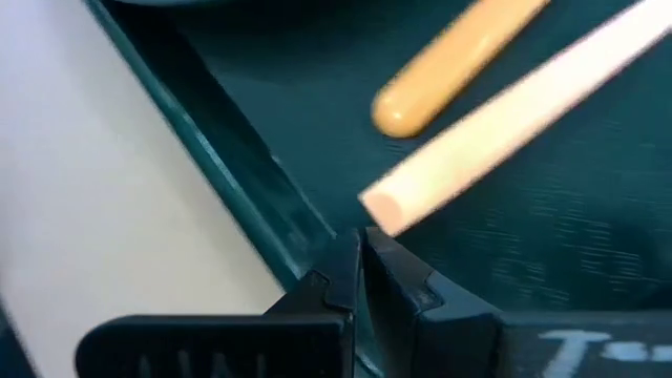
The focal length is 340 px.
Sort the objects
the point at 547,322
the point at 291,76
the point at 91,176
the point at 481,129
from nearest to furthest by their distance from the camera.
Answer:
the point at 547,322, the point at 481,129, the point at 291,76, the point at 91,176

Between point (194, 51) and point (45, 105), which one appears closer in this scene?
point (194, 51)

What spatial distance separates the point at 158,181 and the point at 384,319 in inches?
6.21

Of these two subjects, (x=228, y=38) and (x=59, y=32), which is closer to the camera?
(x=228, y=38)

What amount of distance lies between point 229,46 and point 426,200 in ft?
0.38

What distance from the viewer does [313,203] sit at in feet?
0.49

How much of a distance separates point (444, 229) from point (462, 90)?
0.179 feet

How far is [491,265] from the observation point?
13.3cm

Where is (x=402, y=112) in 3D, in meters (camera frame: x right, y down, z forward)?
(0.026, -0.029, 0.128)

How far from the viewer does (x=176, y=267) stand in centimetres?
18.6

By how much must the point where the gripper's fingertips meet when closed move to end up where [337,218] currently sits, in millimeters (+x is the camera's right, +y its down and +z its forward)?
(-9, -6, 35)

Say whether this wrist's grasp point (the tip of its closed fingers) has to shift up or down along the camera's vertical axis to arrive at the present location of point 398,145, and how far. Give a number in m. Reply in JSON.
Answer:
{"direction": "up", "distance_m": 0.037}

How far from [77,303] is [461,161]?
0.24 m

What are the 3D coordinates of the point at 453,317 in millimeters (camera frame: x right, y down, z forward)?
(20, 21, 56)

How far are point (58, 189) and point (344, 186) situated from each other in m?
0.19

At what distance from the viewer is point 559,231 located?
127 mm

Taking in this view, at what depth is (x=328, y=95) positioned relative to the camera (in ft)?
0.48

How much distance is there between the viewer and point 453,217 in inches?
5.33

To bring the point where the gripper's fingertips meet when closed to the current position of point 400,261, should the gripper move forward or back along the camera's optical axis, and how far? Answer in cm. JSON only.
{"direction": "back", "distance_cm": 3.1}

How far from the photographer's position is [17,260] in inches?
8.98

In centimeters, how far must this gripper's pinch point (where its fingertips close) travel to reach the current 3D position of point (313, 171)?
5.2

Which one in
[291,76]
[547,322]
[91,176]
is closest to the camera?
[547,322]

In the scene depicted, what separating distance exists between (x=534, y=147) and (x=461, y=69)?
42 mm

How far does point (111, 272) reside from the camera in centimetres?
20.2

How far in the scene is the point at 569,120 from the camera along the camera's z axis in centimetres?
12.5

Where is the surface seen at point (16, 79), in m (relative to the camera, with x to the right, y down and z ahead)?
(-0.206, -0.072, 0.219)
